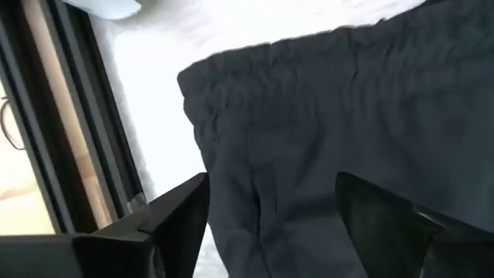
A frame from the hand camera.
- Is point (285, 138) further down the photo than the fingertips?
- no
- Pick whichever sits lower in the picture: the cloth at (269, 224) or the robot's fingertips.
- the cloth at (269, 224)
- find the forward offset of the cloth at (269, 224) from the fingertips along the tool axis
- 5.0 centimetres
